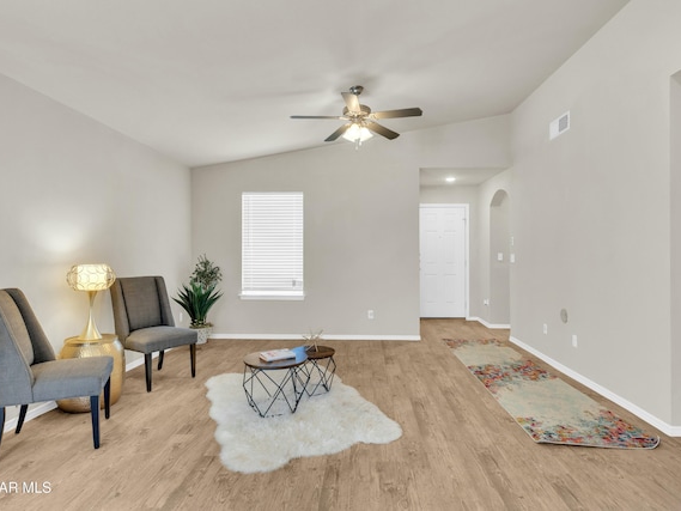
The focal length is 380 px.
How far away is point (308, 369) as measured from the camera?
13.9 feet

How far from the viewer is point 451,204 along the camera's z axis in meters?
7.11

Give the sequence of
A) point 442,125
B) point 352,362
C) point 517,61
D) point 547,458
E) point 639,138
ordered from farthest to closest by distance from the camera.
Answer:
point 442,125 > point 352,362 > point 517,61 > point 639,138 > point 547,458

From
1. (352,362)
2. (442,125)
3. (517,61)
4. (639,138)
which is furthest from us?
(442,125)

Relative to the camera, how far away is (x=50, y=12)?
2168 millimetres

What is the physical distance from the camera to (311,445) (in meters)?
2.51

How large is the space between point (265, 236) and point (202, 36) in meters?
3.42

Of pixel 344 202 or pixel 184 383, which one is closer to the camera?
pixel 184 383

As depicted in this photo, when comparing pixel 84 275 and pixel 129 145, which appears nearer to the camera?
pixel 84 275

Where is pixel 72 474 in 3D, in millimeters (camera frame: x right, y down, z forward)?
(-1561, 1278, 2272)

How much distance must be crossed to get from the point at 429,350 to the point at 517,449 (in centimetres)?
258

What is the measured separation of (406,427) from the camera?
2.79 meters

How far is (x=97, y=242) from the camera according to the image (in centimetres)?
382

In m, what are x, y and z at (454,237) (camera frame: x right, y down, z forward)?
(2.14, -0.34, 7.14)

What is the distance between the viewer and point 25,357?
2.54 m

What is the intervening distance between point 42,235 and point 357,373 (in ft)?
10.2

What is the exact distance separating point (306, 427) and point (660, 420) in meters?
2.55

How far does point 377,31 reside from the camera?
2.89 m

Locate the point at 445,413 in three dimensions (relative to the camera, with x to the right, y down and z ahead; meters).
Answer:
(0.85, 1.27, 3.04)

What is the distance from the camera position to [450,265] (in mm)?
7172

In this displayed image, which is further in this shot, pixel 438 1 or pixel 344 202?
pixel 344 202

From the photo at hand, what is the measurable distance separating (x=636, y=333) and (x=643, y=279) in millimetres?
439

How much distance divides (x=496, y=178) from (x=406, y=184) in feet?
5.30
